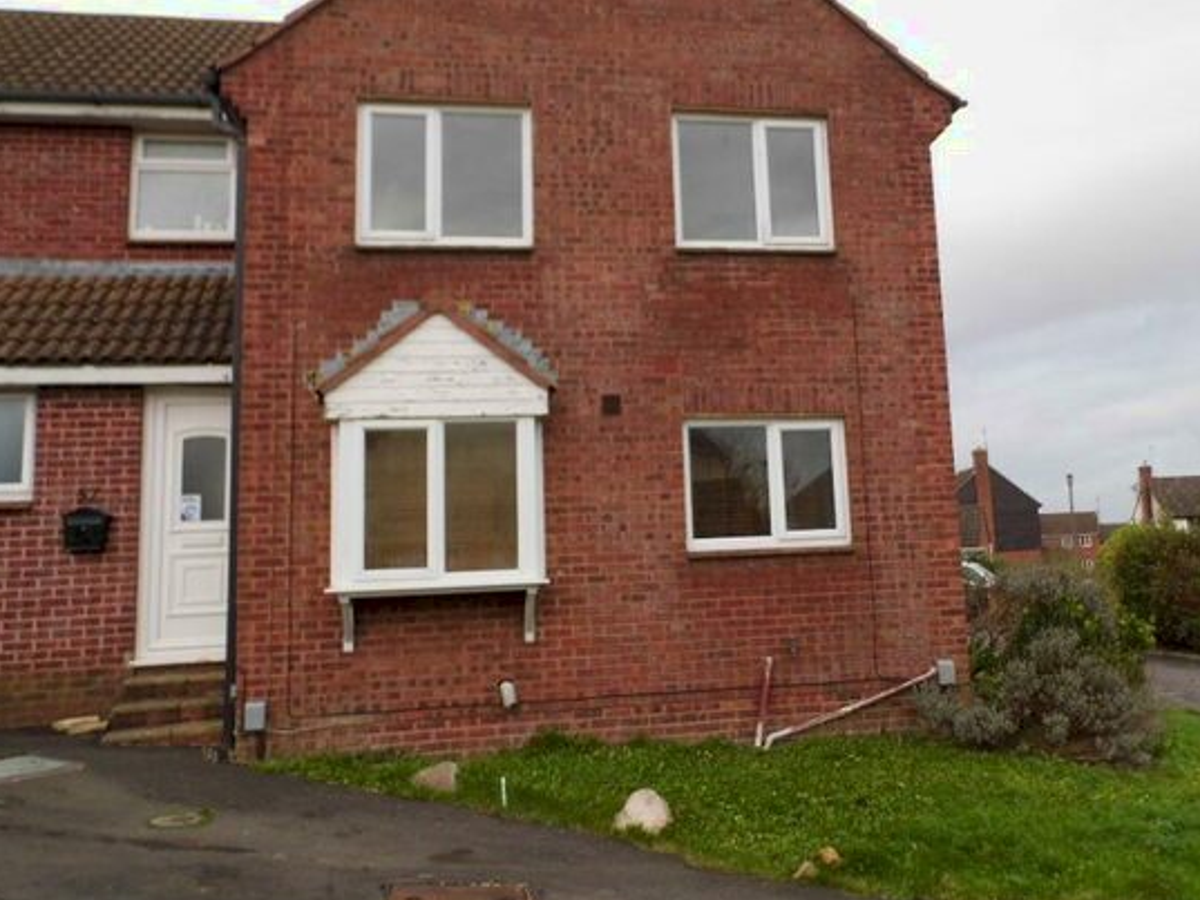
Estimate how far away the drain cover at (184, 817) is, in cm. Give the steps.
Edges: (148, 823), (212, 816)
Real span ≈ 33.9 cm
Apparent span = √((212 − 148)² + (823 − 816)²) = 64 px
Focal length ≈ 1130 px
Depth = focal length × real span ÷ apparent span = 1130 × 33.9 ÷ 64 = 598.5 cm
